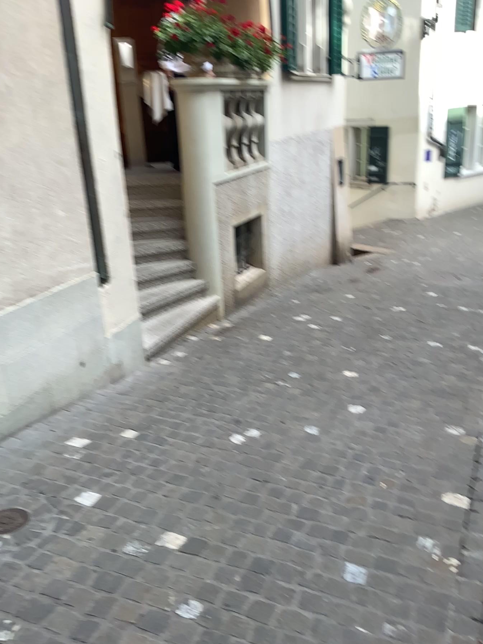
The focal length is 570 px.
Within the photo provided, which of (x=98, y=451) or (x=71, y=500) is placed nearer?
(x=71, y=500)

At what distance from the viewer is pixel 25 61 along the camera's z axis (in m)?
3.15

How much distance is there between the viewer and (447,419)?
11.9 feet

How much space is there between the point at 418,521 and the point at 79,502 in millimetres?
1523

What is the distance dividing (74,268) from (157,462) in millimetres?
1492

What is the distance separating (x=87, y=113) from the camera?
3718mm

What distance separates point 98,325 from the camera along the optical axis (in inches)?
161

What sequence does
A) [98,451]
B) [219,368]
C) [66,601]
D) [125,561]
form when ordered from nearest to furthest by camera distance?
[66,601] < [125,561] < [98,451] < [219,368]

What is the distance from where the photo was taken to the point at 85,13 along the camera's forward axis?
11.7 feet

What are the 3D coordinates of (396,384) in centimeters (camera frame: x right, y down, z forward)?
(112, 45, 416)

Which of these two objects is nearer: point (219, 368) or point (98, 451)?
point (98, 451)

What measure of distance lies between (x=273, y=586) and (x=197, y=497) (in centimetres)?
65

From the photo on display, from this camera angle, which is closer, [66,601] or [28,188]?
[66,601]

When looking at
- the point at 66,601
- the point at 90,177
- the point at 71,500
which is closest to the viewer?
the point at 66,601

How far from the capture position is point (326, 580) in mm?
2197

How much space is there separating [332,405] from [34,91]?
2646 mm

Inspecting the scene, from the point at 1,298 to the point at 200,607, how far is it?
2.01 m

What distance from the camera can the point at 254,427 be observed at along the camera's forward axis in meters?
3.42

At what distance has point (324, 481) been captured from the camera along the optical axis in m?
2.87

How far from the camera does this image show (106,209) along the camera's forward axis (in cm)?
402

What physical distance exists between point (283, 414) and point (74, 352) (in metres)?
1.46

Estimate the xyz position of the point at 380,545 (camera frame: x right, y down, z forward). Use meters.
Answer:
(0.58, 0.93, 2.41)

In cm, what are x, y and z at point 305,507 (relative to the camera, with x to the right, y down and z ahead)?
(29, 85, 265)
